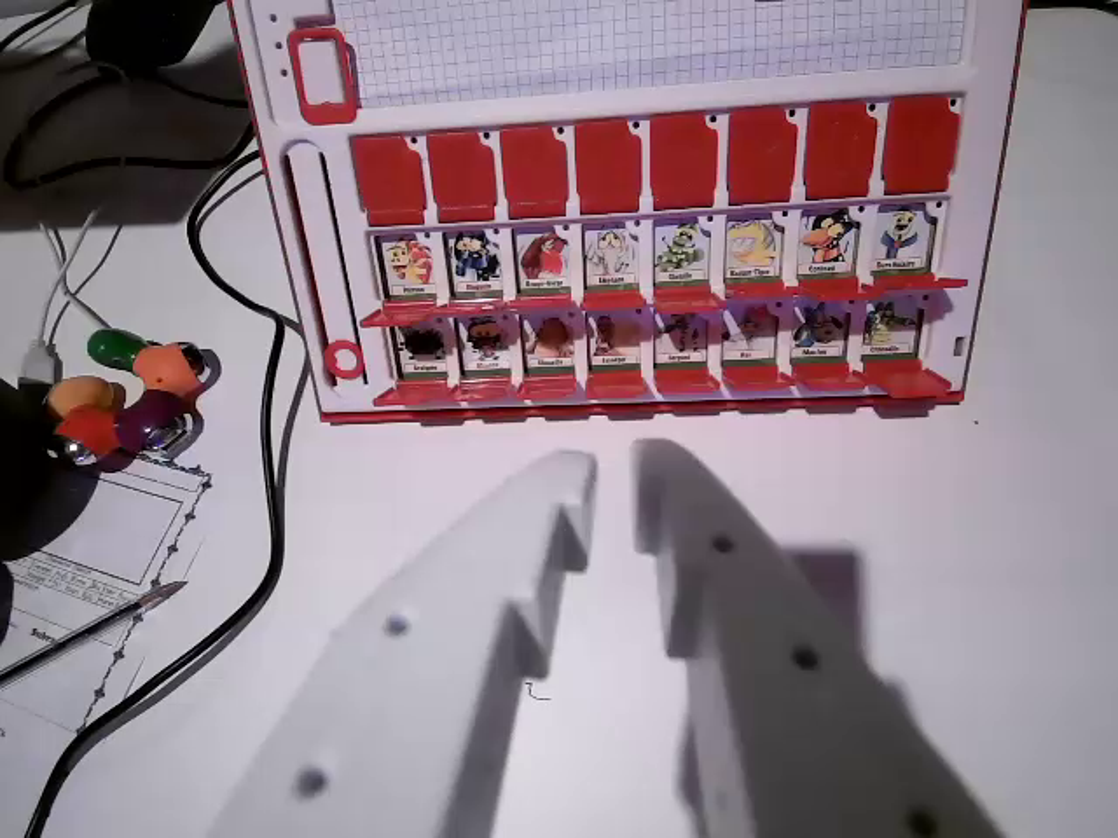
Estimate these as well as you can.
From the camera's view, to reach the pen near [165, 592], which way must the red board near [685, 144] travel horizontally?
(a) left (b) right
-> (a) left
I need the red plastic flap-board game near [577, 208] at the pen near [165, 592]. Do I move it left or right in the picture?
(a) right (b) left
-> (b) left
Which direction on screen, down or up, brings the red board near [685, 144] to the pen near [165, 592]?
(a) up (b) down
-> (b) down
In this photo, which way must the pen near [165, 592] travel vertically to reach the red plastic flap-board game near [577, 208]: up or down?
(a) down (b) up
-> (b) up
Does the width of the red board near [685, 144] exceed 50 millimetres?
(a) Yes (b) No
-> (b) No
